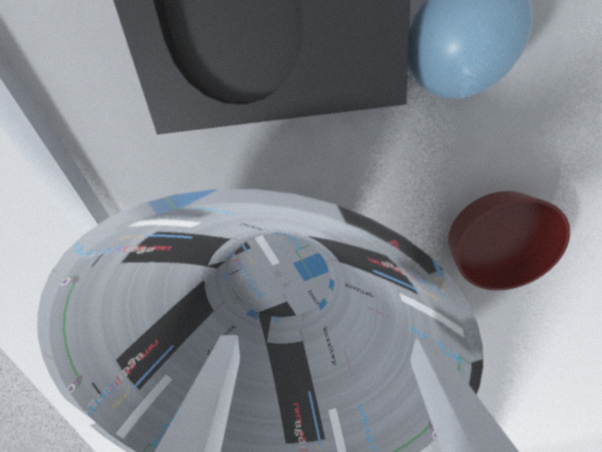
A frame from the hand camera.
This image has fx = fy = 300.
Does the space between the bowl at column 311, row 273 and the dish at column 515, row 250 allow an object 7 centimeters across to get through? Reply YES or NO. NO
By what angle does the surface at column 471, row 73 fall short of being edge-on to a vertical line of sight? 54°
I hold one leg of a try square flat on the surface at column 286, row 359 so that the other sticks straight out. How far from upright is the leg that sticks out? 53°
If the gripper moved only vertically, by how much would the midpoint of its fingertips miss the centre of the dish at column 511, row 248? 10 centimeters
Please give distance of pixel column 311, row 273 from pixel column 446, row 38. 14 centimeters
